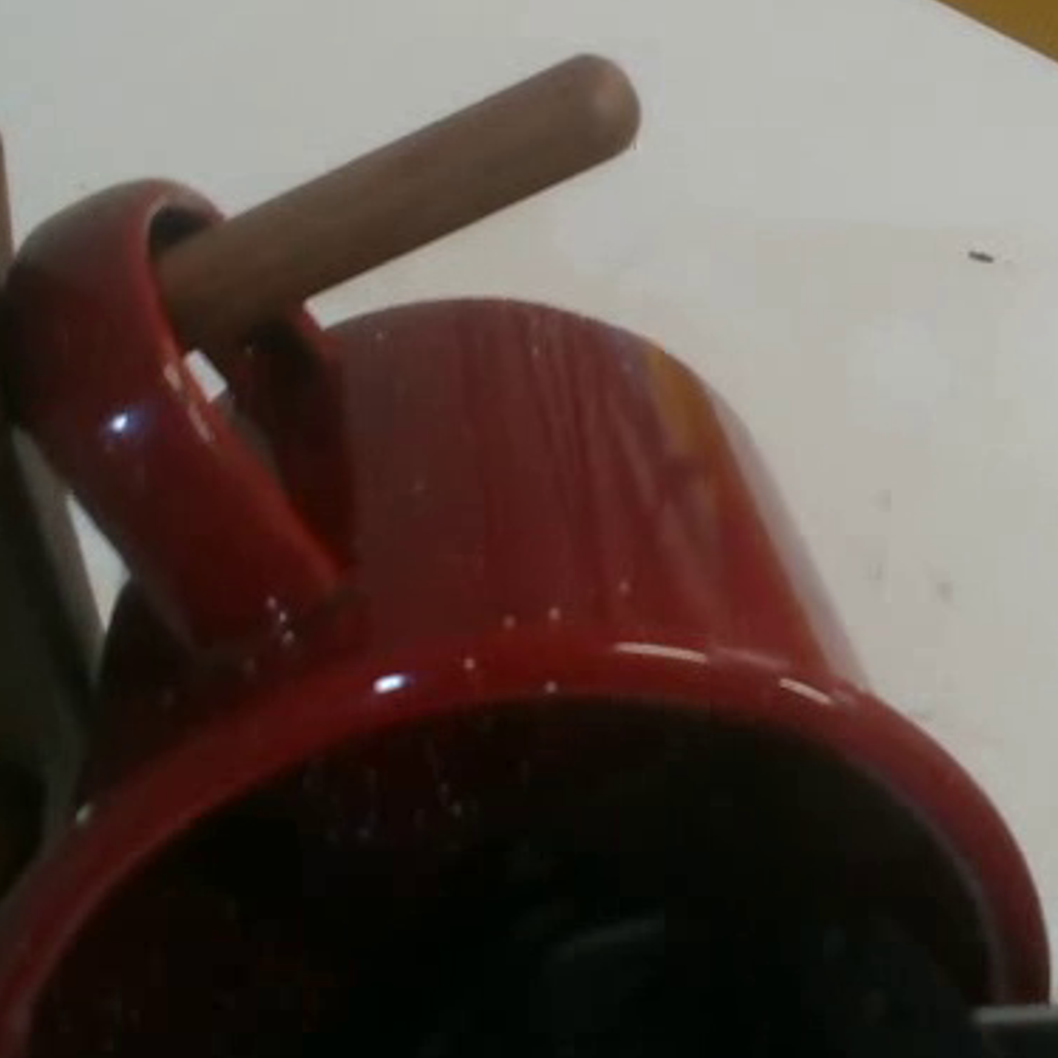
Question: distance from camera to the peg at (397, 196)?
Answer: Approximately 149 millimeters.

